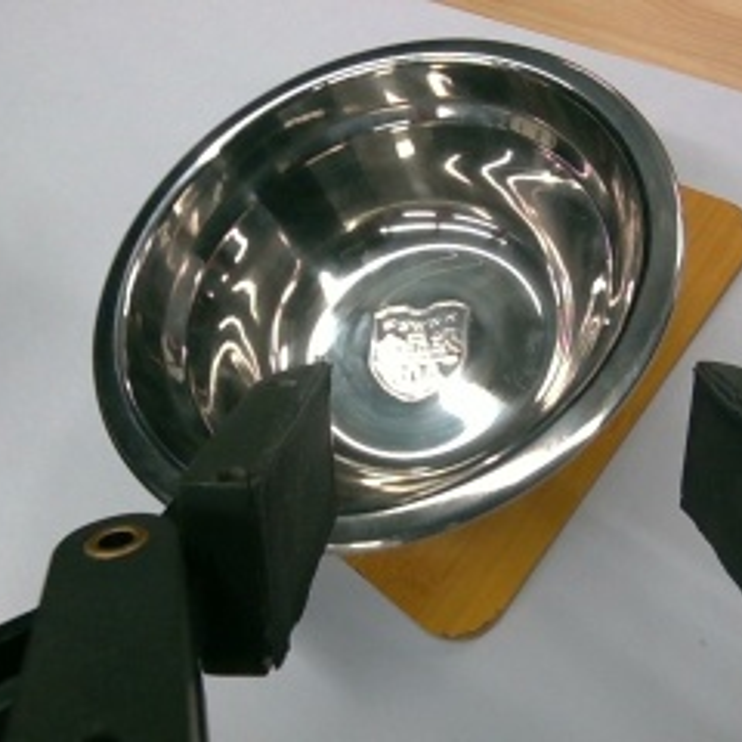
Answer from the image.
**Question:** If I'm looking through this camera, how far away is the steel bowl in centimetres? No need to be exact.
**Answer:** 20 centimetres

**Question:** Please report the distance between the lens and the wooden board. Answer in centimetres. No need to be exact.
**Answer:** 16 centimetres

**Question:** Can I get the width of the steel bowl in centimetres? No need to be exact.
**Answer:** 13 centimetres

